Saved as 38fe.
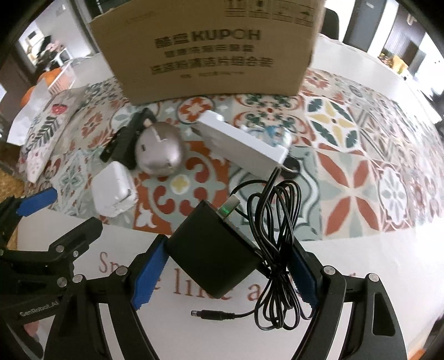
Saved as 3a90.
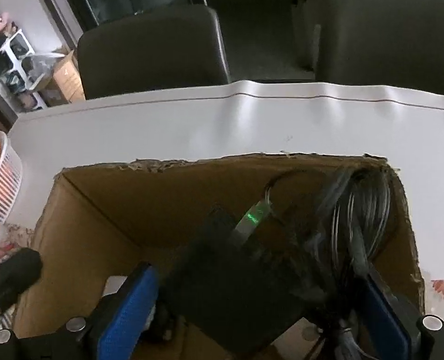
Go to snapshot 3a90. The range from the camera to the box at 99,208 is 25cm.
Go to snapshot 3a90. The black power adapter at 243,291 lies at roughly 10cm from the camera.
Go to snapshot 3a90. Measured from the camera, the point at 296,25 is 134cm away.
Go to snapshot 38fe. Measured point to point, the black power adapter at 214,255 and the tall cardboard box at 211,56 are 19cm apart.
